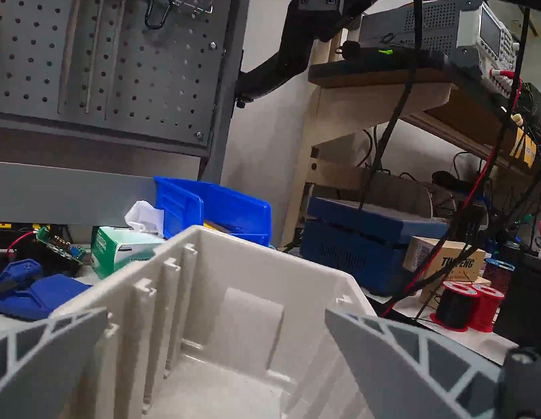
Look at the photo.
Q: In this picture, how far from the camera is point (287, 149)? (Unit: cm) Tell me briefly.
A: In this image, the depth of point (287, 149) is roughly 81.6 cm.
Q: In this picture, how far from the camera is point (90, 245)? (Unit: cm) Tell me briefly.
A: In this image, the depth of point (90, 245) is roughly 46.4 cm.
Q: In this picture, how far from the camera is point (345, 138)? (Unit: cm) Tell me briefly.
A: In this image, the depth of point (345, 138) is roughly 87.4 cm.
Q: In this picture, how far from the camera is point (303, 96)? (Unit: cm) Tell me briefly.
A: In this image, the depth of point (303, 96) is roughly 80.9 cm.
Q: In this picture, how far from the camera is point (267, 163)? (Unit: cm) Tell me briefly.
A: In this image, the depth of point (267, 163) is roughly 79.1 cm.
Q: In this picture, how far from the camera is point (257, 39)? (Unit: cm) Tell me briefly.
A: In this image, the depth of point (257, 39) is roughly 61.6 cm.
